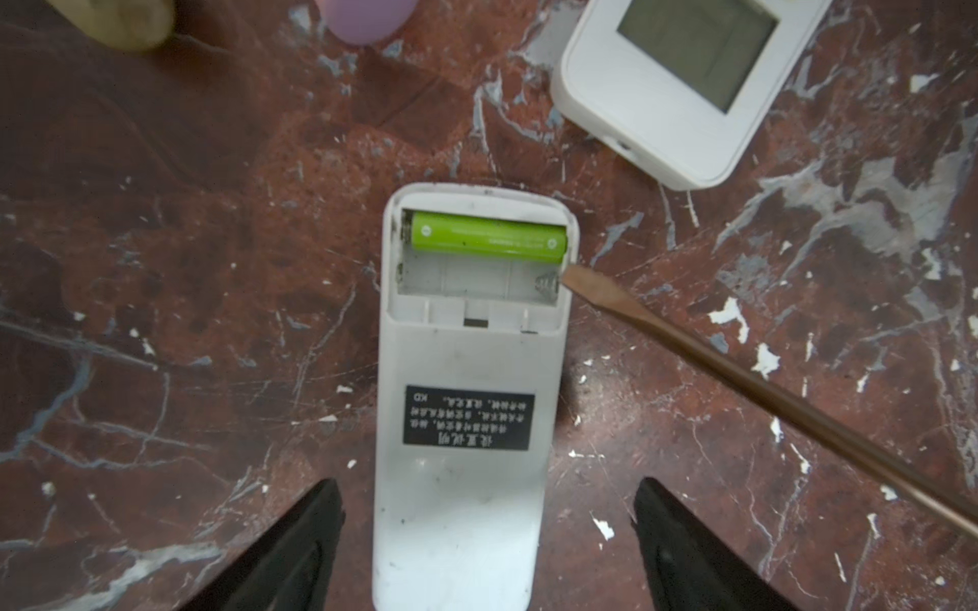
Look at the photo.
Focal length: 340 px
- Discarding the one that sits lower in the picture, which of the white remote control or the lime-green batteries is kept?
- the lime-green batteries
- If the photo is trimmed a little at a time from the top, which of the white remote control or the lime-green batteries gets cut off first?
- the lime-green batteries
